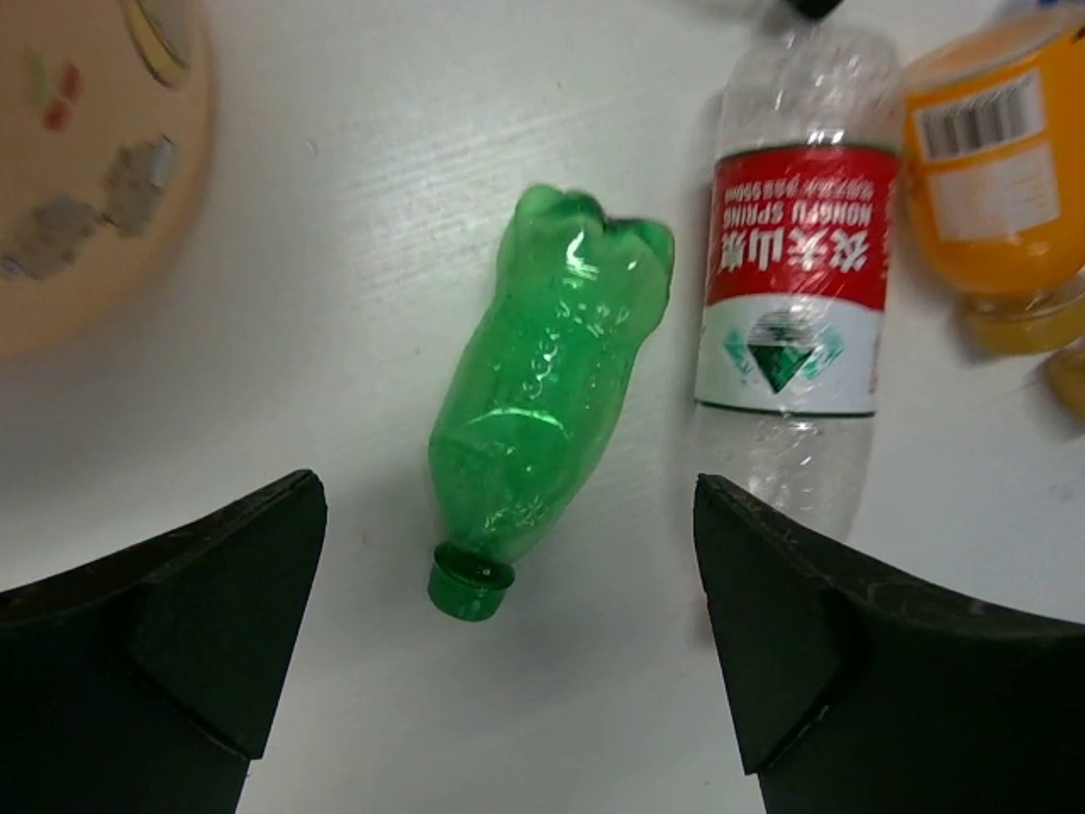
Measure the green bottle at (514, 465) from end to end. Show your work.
Actual span ≈ 15.2 cm
Endpoints: (459, 618), (605, 216)
Apparent span = √((605 - 459)² + (618 - 216)²) = 428 px
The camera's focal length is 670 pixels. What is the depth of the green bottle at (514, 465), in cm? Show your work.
Distance = focal length × actual span / apparent span = 670 × 15.2 / 428 = 23.8 cm
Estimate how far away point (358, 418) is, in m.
0.26
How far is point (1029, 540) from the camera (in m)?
0.31
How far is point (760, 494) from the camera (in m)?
0.24
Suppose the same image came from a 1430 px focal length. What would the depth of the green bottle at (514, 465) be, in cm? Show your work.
Distance = focal length × actual span / apparent span = 1430 × 15.2 / 428 = 50.8 cm
